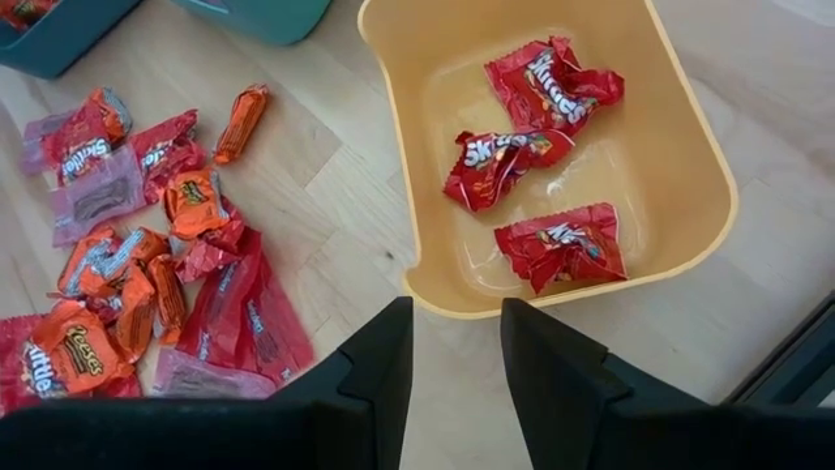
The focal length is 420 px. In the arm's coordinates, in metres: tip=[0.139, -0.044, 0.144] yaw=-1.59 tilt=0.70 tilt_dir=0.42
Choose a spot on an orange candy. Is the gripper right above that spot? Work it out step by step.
Orange candy: at (251, 103)
Spot straight below the gripper: (524, 332)
Gap right in the image ≈ -0.204 m
Gap up in the image ≈ 0.183 m
Image right, in the arm's axes = (cos(yaw), sin(yaw)) = (cos(-1.59), sin(-1.59)) = (-0.019, -1.000)
Image up, in the arm's axes = (-sin(yaw), cos(yaw)) = (1.000, -0.019)
Move = gap right × image right + gap up × image up = -0.204 × (-0.019, -1.000) + 0.183 × (1.000, -0.019) = (0.187, 0.201) m
Goal = tip + move = (0.139, -0.044) + (0.187, 0.201) = (0.326, 0.157) m
Length of the move = √(0.187² + 0.201²) = 0.275 m
Lined up (within 0.02 m)? 0.275 ≥ 0.02, so no
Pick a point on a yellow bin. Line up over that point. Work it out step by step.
Yellow bin: at (645, 163)
Spot straight below the gripper: (524, 332)
Gap right in the image ≈ 0.074 m
Gap up in the image ≈ 0.090 m
Image right, in the arm's axes = (cos(yaw), sin(yaw)) = (cos(-1.59), sin(-1.59)) = (-0.019, -1.000)
Image up, in the arm's axes = (-sin(yaw), cos(yaw)) = (1.000, -0.019)
Move = gap right × image right + gap up × image up = 0.074 × (-0.019, -1.000) + 0.090 × (1.000, -0.019) = (0.089, -0.076) m
Goal = tip + move = (0.139, -0.044) + (0.089, -0.076) = (0.228, -0.120) m
Length of the move = √(0.089² + (-0.076)²) = 0.117 m
Lined up to begin with (within 0.02 m)? 0.117 ≥ 0.02, so no
